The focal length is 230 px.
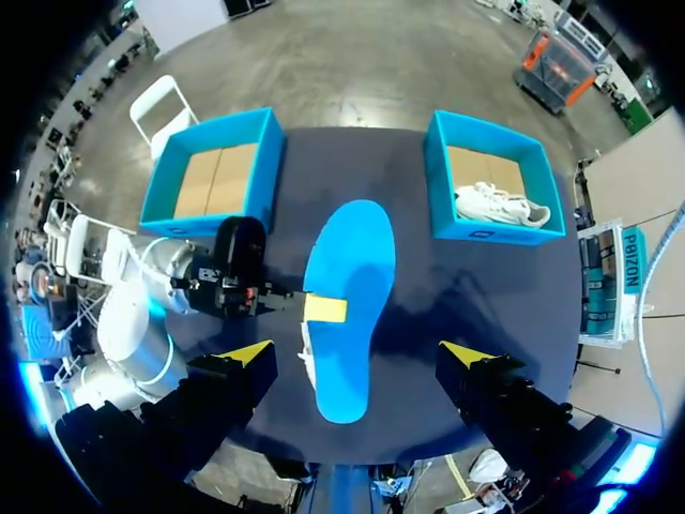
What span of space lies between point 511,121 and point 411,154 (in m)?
2.016

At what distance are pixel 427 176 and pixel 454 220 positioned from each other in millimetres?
216

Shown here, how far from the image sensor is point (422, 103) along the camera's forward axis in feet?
4.900

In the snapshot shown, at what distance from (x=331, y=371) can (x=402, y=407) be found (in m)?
0.394

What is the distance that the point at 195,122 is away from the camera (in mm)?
1093

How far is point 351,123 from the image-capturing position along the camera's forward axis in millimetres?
1440

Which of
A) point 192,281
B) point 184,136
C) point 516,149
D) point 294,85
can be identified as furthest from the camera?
point 294,85

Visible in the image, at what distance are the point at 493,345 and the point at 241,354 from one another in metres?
0.626

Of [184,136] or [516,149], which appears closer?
[184,136]

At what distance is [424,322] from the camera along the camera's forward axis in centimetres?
51.2

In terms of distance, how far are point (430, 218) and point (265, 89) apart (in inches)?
80.30

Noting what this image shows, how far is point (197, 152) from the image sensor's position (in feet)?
1.800

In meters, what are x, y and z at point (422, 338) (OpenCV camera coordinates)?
(0.156, 0.182, 0.507)

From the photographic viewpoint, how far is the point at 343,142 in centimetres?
56.9

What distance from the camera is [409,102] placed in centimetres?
148.9

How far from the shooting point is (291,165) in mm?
556

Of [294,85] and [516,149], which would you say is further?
[294,85]

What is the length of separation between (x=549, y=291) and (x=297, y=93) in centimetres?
213.9

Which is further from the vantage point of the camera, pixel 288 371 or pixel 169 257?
pixel 288 371

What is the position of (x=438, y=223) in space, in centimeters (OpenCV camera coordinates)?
(18.7, -9.3, 49.5)

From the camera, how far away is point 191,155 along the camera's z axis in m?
0.550

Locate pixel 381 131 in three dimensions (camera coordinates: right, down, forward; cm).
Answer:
(7.0, -38.6, 57.7)

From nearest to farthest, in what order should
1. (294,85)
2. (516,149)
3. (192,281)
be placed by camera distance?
(192,281), (516,149), (294,85)
